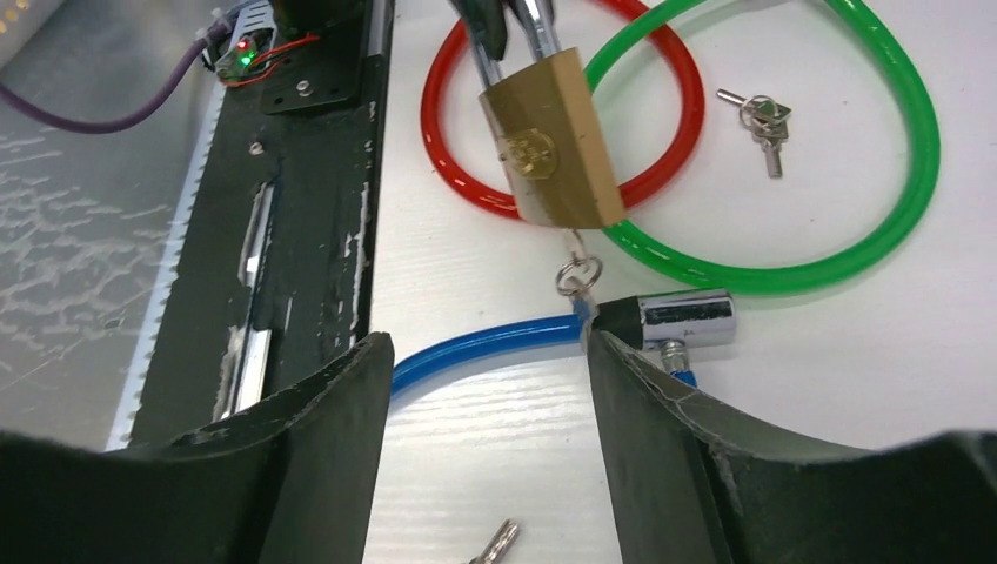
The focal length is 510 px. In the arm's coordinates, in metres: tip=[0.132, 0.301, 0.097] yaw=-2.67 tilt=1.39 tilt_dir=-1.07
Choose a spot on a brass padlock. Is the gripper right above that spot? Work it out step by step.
Brass padlock: pixel (537, 105)
Spot straight below the gripper: (521, 416)
Error right in the image: about 0.019 m
Error up in the image: about 0.060 m
Image right, in the arm's axes = (cos(yaw), sin(yaw)) = (cos(-2.67), sin(-2.67)) = (-0.891, -0.454)
Image up, in the arm's axes = (-sin(yaw), cos(yaw)) = (0.454, -0.891)
Move = error right * image right + error up * image up = 0.019 * (-0.891, -0.454) + 0.060 * (0.454, -0.891) = (0.010, -0.062) m
Goal = tip + move = (0.132, 0.301) + (0.010, -0.062) = (0.142, 0.239) m
Distance to move = sqrt(0.010^2 + (-0.062)^2) = 0.063 m
Lined up (within 0.02 m)? 0.063 >= 0.02, so no
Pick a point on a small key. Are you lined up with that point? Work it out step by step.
Small key: pixel (770, 135)
Spot straight below the gripper: (521, 416)
Error right in the image: about 0.140 m
Error up in the image: about 0.144 m
Image right, in the arm's axes = (cos(yaw), sin(yaw)) = (cos(-2.67), sin(-2.67)) = (-0.891, -0.454)
Image up, in the arm's axes = (-sin(yaw), cos(yaw)) = (0.454, -0.891)
Move = error right * image right + error up * image up = 0.140 * (-0.891, -0.454) + 0.144 * (0.454, -0.891) = (-0.059, -0.192) m
Goal = tip + move = (0.132, 0.301) + (-0.059, -0.192) = (0.073, 0.109) m
Distance to move = sqrt((-0.059)^2 + (-0.192)^2) = 0.201 m
Lined up (within 0.02 m)? 0.201 >= 0.02, so no
